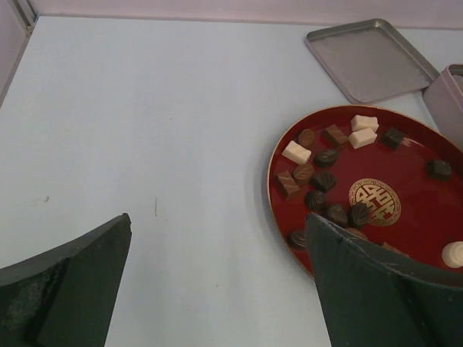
In a top-bottom mirrored copy of this photo, which side shows the red plate near 421,222, right or left?
right
From the wrist camera's view, which side of the white cube near 359,122 faces toward the gripper: right or left?
left
If arms enter from the left and right edges of the photo and the nearer arm always does the grasp, should the left arm take the dark chocolate near 322,180?
no
